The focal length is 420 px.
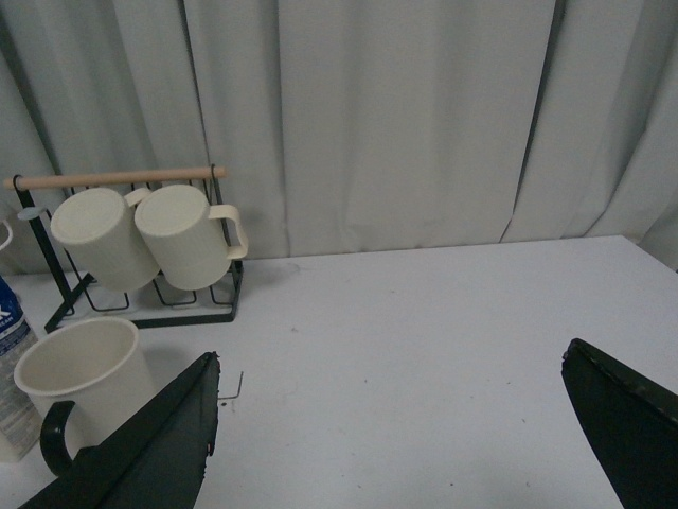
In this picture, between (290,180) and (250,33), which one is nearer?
(250,33)

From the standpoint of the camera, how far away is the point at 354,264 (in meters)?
0.64

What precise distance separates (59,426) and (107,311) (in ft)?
0.86

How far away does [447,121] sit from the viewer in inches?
21.25

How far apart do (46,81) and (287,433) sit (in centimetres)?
47.1

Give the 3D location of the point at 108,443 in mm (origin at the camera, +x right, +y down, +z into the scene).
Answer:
(-39, 31, 70)

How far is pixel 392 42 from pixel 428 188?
0.659 feet

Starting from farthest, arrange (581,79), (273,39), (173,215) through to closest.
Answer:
(581,79) → (273,39) → (173,215)

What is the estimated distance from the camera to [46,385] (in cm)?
35.8

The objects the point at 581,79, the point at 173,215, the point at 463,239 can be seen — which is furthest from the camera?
the point at 463,239

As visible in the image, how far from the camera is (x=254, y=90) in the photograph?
49.2cm

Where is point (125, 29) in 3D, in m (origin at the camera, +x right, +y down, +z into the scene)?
(-0.226, -0.243, 0.440)

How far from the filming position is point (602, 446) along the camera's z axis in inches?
3.41

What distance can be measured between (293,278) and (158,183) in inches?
8.64

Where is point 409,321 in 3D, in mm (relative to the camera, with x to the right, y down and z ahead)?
(87, 77, 524)

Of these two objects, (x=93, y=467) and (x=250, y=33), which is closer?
(x=93, y=467)

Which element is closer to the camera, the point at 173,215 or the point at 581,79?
the point at 173,215

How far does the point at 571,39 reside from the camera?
483 mm

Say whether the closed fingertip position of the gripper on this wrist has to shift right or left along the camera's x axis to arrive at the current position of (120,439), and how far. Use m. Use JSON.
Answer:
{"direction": "left", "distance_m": 0.045}

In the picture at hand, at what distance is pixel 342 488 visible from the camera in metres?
0.34

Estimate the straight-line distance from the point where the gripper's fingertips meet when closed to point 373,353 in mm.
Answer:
387

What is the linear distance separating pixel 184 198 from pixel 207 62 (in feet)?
0.52

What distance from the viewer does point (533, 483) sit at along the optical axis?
340mm

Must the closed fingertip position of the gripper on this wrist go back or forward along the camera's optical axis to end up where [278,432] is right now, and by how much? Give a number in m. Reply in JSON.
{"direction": "forward", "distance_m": 0.289}

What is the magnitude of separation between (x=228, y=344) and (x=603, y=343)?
43.5 centimetres

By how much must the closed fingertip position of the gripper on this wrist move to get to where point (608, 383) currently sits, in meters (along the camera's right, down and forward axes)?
(0.045, 0.002, -0.018)

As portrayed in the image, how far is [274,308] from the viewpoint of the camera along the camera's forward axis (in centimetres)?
55.3
